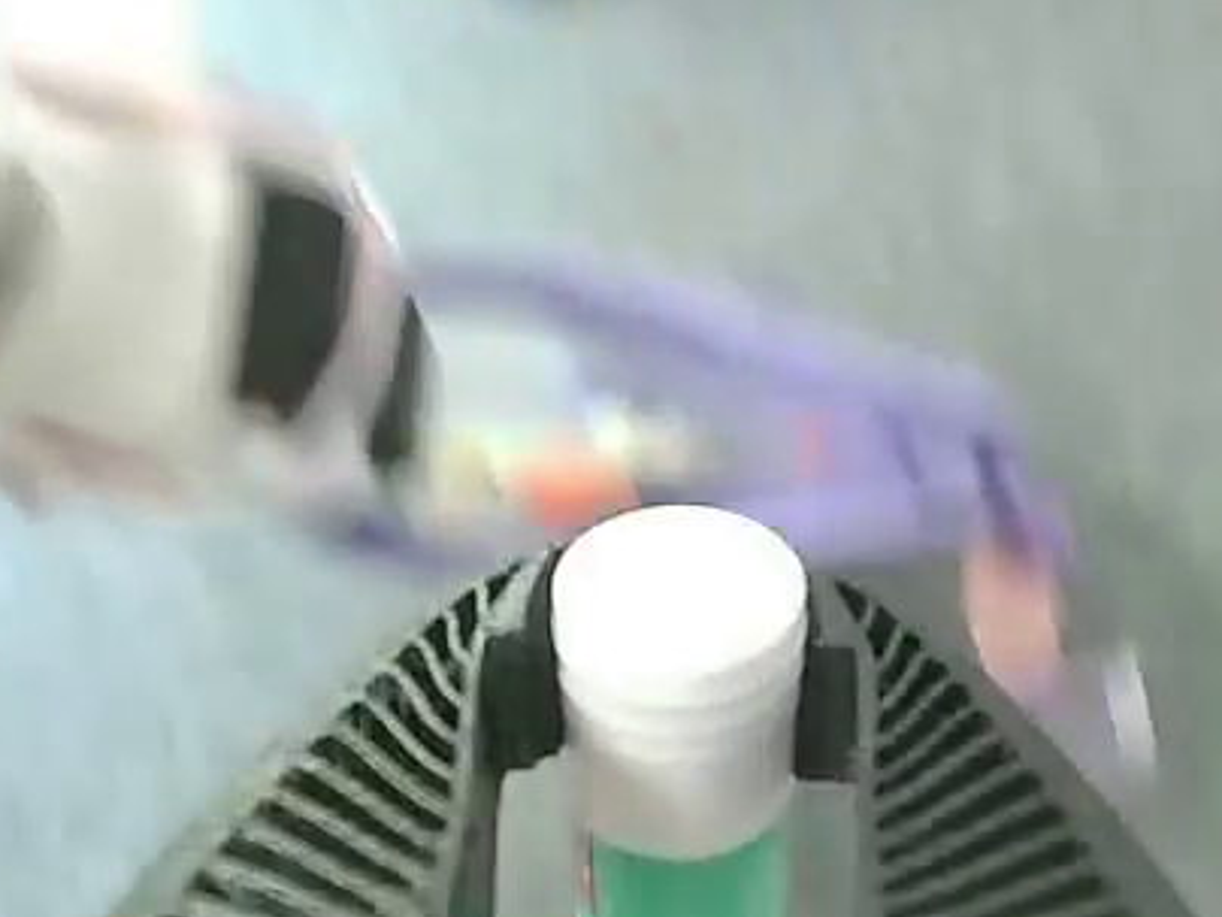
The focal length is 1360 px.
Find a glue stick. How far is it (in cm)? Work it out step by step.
Position in the image: (673, 600)
Edge pixels: (579, 806), (784, 806)
Span in pixels = 784 - 579 = 205 px
Actual span ~ 1.9 cm
Depth = focal length * actual span / span in pixels = 1360 * 1.9 / 205 = 12.6 cm
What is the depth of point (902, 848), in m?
0.095
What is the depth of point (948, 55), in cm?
51.1
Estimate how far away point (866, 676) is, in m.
0.114
